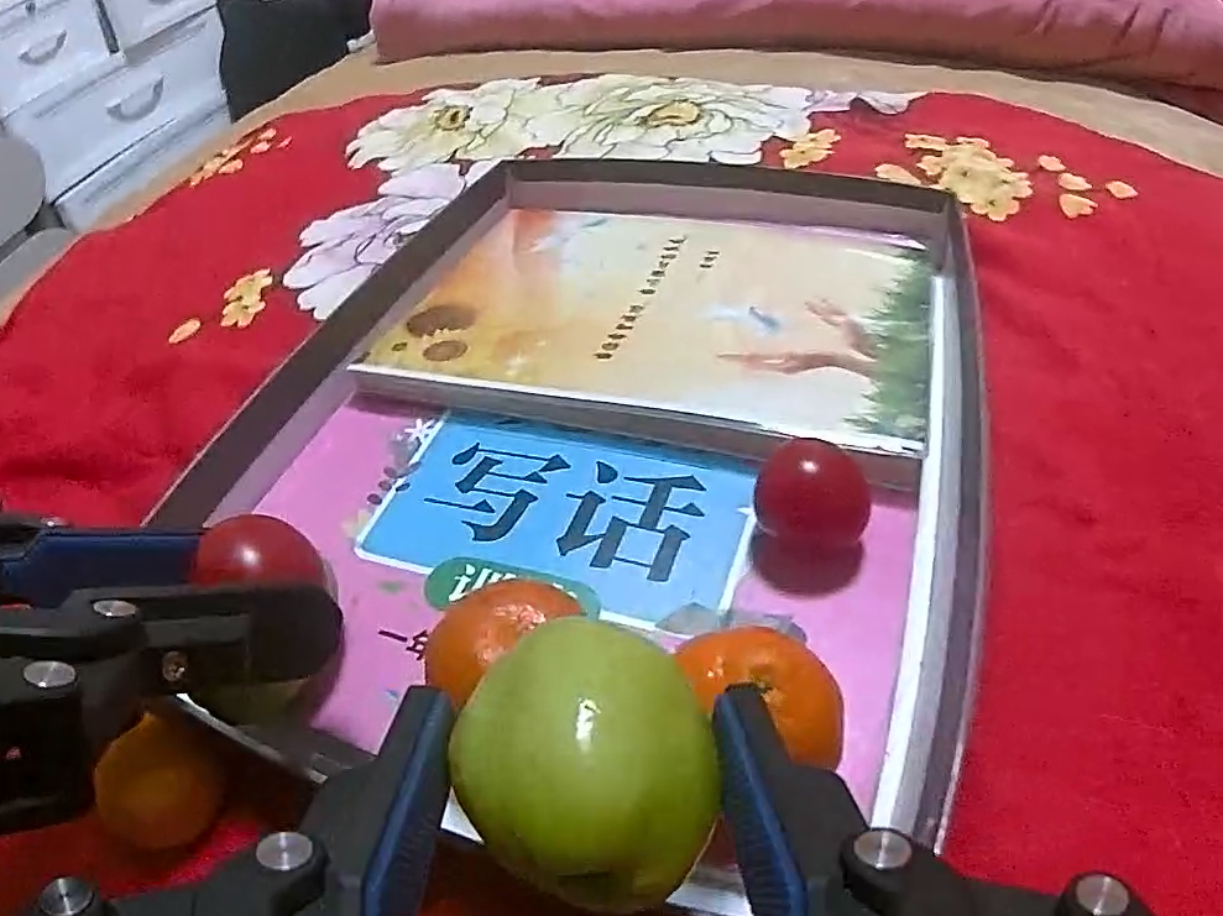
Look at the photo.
Question: What's the minimum gripper opening that fits around the apple @ 586,759?
Answer: 1.7in

Question: How far away does the apple @ 586,759 sit from the point where this was shot?
Answer: 3.9in

